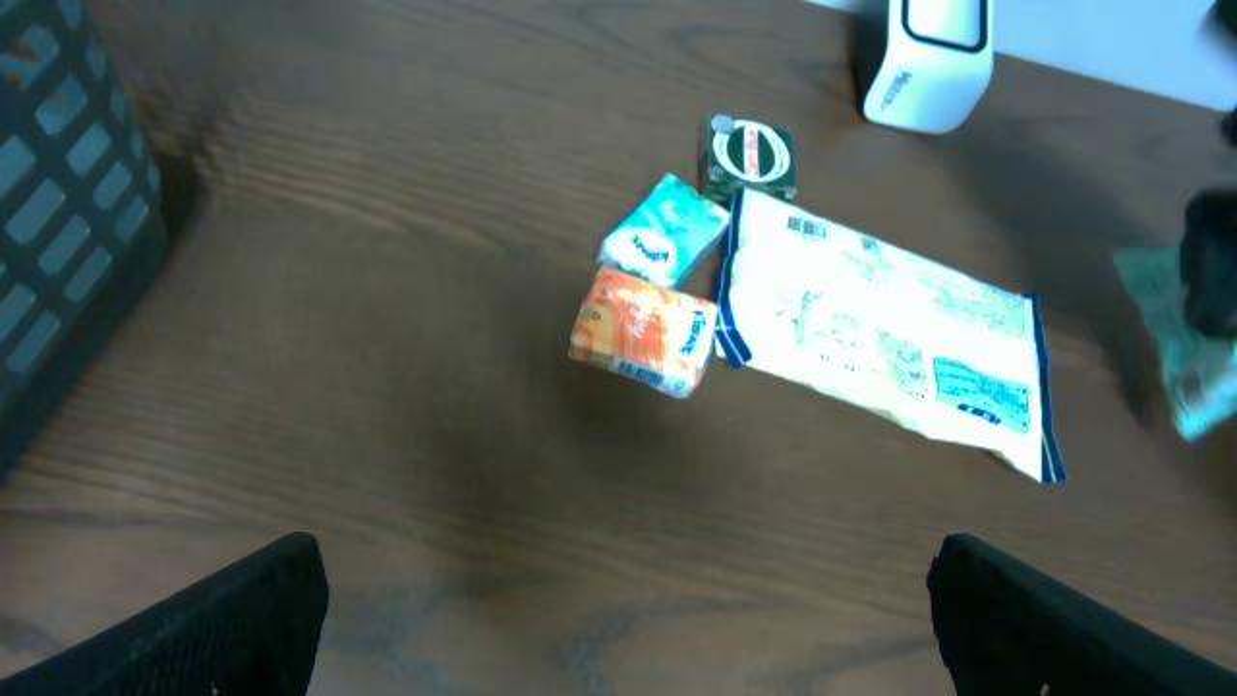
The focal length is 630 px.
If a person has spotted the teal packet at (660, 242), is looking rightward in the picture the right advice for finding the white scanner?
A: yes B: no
A
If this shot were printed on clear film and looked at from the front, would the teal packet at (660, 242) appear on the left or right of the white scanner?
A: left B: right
A
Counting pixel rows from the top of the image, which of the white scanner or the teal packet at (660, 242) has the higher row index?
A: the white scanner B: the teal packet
B
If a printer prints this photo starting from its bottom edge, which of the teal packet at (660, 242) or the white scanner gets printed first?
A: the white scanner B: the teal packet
B
